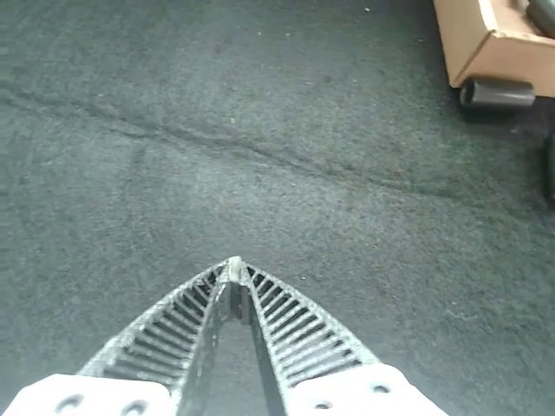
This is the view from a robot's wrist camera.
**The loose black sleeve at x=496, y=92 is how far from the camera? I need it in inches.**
8.2 in.

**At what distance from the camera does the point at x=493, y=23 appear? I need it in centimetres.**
19.3 cm.

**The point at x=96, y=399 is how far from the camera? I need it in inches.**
2.6 in.

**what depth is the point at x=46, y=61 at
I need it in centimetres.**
20.8 cm.

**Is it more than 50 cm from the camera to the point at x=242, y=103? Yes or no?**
No.

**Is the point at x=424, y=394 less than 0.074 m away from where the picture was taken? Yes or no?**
No.

